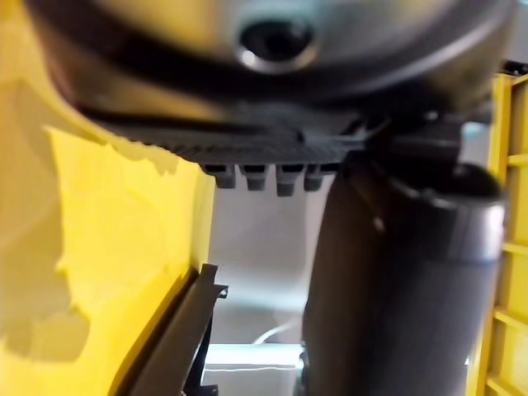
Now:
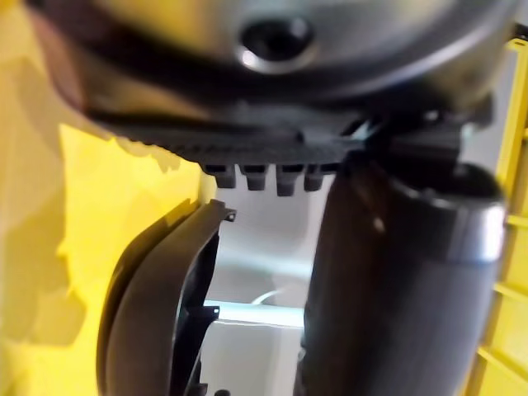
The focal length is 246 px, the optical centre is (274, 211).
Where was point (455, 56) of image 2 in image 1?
on the gripper
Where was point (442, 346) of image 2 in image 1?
moved
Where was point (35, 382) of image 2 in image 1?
out of view
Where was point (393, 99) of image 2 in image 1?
on the gripper
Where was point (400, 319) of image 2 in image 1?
on the gripper
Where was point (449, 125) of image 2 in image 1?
on the gripper
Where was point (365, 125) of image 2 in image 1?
on the gripper
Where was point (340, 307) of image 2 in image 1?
on the gripper
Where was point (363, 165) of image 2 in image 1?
on the gripper
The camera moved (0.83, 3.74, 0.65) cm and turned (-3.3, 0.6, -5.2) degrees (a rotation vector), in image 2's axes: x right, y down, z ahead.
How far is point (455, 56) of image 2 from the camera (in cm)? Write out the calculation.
Same point in image 1: it moves with the camera, so can't triangulate
Depth ≈ 4.3 cm
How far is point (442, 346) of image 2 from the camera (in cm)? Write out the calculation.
Same point in image 1: it moved, so can't triangulate
Depth ≈ 4.5 cm
